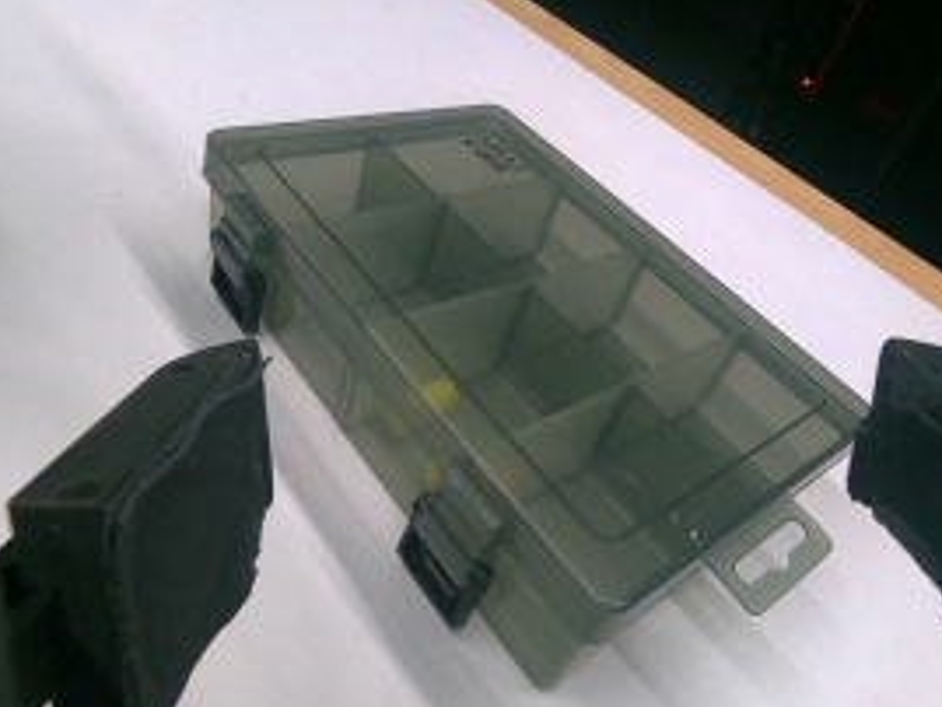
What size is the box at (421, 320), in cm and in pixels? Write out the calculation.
Actual span ≈ 21.5 cm
Opposite edges: (207, 145), (768, 604)
Span in pixels = sqrt((768 - 207)^2 + (604 - 145)^2) = 725 px
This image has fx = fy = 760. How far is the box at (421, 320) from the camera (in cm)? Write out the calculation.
Depth = focal length * actual span / span in pixels = 760 * 21.5 / 725 = 22.5 cm
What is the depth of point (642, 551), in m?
0.173
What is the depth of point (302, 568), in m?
0.197
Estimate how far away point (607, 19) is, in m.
1.488
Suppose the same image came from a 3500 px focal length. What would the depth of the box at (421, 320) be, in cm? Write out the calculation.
Depth = focal length * actual span / span in pixels = 3500 * 21.5 / 725 = 103.8 cm
